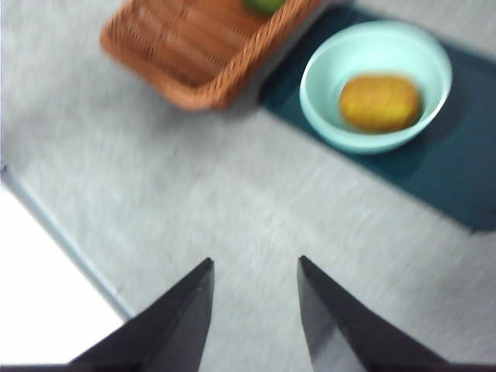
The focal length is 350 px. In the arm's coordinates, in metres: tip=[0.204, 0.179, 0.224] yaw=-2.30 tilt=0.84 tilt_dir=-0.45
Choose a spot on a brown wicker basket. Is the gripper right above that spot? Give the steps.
Brown wicker basket: pixel (197, 49)
Spot straight below the gripper: (322, 314)
Gap right in the picture ~ -0.127 m
Gap up in the picture ~ 0.307 m
Picture right, in the arm's axes = (cos(yaw), sin(yaw)) = (cos(-2.30), sin(-2.30)) = (-0.666, -0.746)
Picture up, in the arm's axes = (-sin(yaw), cos(yaw)) = (0.746, -0.666)
Move = gap right * picture right + gap up * picture up = -0.127 * (-0.666, -0.746) + 0.307 * (0.746, -0.666) = (0.314, -0.110) m
Goal = tip + move = (0.204, 0.179) + (0.314, -0.110) = (0.518, 0.069) m
Distance to move = sqrt(0.314**2 + (-0.110)**2) = 0.333 m
Lined up (within 0.02 m)? 0.333 >= 0.02, so no
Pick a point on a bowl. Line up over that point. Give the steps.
Bowl: pixel (381, 46)
Spot straight below the gripper: (322, 314)
Gap right in the picture ~ 0.077 m
Gap up in the picture ~ 0.230 m
Picture right, in the arm's axes = (cos(yaw), sin(yaw)) = (cos(-2.30), sin(-2.30)) = (-0.666, -0.746)
Picture up, in the arm's axes = (-sin(yaw), cos(yaw)) = (0.746, -0.666)
Move = gap right * picture right + gap up * picture up = 0.077 * (-0.666, -0.746) + 0.230 * (0.746, -0.666) = (0.120, -0.211) m
Goal = tip + move = (0.204, 0.179) + (0.120, -0.211) = (0.324, -0.032) m
Distance to move = sqrt(0.120**2 + (-0.211)**2) = 0.243 m
Already lined up (within 0.02 m)? 0.243 >= 0.02, so no
